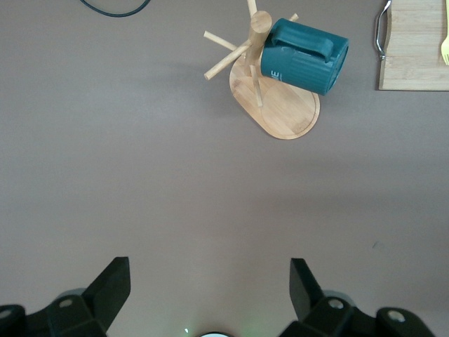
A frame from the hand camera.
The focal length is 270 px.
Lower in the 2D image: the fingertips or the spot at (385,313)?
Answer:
The spot at (385,313) is lower in the 2D image.
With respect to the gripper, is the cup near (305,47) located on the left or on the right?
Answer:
My answer: right.
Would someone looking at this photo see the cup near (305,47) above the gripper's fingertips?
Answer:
Yes.
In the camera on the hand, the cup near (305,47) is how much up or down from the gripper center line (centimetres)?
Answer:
About 19.6 cm up.
